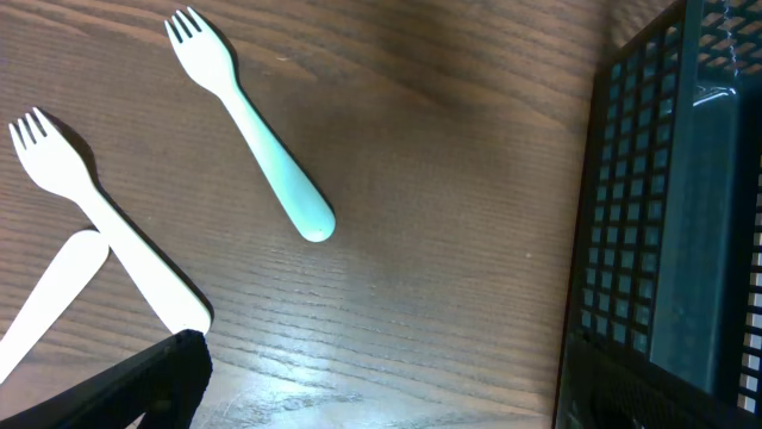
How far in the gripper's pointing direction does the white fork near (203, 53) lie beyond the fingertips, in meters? 0.166 meters
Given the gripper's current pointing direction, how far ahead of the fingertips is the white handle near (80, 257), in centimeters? 11.2 centimeters
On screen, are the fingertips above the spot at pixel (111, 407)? yes
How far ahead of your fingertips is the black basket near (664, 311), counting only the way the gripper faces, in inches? 2.3 inches
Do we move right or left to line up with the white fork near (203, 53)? left
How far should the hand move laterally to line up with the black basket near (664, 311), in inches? right: 4.8 inches
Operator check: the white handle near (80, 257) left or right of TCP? left
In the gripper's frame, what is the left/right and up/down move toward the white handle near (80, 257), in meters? left: 0.171 meters / down: 0.044 meters
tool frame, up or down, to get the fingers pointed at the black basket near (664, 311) down
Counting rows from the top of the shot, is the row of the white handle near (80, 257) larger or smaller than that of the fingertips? smaller
